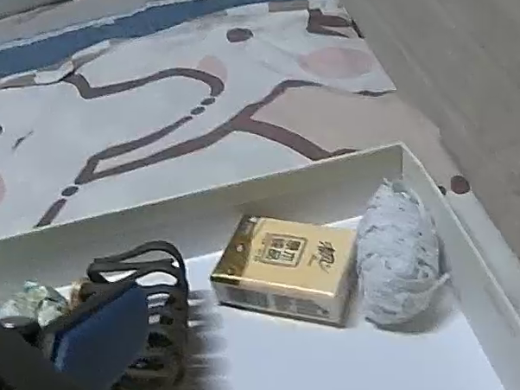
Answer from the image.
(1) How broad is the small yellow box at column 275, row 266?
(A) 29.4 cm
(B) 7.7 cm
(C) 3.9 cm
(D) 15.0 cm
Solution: (B)
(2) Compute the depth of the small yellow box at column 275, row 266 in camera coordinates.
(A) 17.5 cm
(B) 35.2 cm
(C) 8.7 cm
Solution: (B)
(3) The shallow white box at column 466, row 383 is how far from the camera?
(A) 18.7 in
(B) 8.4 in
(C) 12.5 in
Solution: (C)
